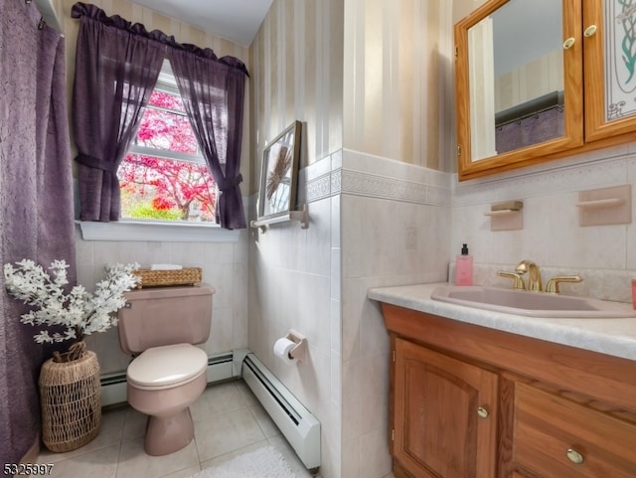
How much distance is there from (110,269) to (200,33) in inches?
72.3

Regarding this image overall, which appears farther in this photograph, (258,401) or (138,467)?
(258,401)

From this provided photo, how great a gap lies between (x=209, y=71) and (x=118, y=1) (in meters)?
0.65

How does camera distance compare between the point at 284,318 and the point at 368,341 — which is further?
the point at 284,318

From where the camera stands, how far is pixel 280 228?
173 centimetres

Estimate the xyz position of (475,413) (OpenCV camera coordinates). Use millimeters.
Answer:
(508, 564, 904)

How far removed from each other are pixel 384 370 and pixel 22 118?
2.03 m

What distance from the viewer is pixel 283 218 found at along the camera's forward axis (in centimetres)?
147

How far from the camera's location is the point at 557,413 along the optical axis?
2.34 ft

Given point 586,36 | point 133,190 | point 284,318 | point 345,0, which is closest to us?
point 586,36

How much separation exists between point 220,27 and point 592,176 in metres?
2.46

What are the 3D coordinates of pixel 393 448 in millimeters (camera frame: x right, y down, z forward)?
(331, 925, 1236)

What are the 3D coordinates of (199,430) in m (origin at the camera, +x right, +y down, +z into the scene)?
(-0.68, 1.09, 1.59)

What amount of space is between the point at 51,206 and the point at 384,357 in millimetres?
1936

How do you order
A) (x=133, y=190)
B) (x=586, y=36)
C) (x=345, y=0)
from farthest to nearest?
(x=133, y=190) > (x=345, y=0) > (x=586, y=36)

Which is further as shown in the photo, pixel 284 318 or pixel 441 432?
pixel 284 318

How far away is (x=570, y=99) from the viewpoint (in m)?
1.04

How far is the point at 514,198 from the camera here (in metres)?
1.28

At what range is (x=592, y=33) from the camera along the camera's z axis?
3.23 ft

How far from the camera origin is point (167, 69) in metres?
2.07

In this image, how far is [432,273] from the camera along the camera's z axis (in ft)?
4.83

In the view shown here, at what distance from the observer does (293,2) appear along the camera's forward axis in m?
1.63

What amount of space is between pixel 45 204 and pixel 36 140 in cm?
33
